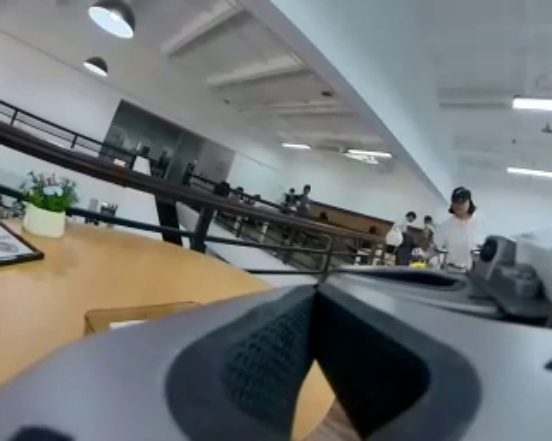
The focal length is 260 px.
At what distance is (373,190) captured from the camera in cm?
555.9

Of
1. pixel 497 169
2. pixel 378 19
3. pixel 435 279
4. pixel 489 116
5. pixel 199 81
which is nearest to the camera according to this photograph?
pixel 435 279

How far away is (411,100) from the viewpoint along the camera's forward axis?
248.6 centimetres

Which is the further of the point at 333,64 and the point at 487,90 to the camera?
the point at 487,90

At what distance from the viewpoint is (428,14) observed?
6.393 ft

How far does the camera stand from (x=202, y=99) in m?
5.557

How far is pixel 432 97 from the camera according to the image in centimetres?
294.2

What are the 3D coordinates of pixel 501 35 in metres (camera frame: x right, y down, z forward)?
(2.445, -1.913, 1.721)

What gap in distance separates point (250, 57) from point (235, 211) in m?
3.933

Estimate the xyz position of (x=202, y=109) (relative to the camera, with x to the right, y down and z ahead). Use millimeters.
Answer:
(-1764, -2515, 5629)

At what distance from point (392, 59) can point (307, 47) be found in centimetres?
125.2

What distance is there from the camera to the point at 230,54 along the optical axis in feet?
13.853

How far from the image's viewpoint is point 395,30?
1968 mm

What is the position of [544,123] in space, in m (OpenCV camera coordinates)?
(4.061, -1.263, 2.542)

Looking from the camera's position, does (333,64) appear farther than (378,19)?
No

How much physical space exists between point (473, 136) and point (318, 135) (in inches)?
132.49

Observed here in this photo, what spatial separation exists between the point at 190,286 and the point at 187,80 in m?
5.765

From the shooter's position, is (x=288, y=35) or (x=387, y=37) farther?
(x=387, y=37)

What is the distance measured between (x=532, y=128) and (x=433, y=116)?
72.21 inches

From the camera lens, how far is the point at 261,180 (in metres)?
6.150

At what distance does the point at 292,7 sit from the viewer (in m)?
1.146

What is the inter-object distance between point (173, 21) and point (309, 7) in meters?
3.729

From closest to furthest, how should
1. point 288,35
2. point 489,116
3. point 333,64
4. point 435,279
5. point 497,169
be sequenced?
1. point 435,279
2. point 288,35
3. point 333,64
4. point 489,116
5. point 497,169
